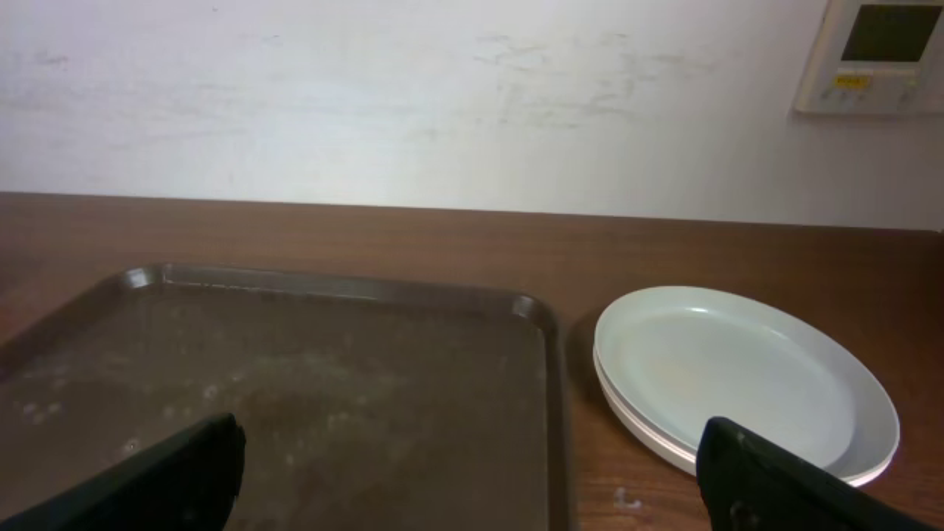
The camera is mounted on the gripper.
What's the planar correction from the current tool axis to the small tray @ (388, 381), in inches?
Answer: Move 2.3 inches to the left and 5.9 inches down.
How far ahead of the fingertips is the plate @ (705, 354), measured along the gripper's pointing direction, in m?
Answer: That'd be 0.232 metres.
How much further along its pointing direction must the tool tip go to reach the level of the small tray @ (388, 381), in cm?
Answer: Something like 20.6 centimetres.
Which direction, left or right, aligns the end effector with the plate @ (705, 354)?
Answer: Right.
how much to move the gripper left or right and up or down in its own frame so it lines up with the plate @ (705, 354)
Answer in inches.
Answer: The alignment correction needed for the plate @ (705, 354) in the gripper frame is 7.1 inches to the right and 5.6 inches down.
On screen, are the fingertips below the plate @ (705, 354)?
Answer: Yes.
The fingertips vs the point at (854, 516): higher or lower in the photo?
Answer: The fingertips are higher in the photo.
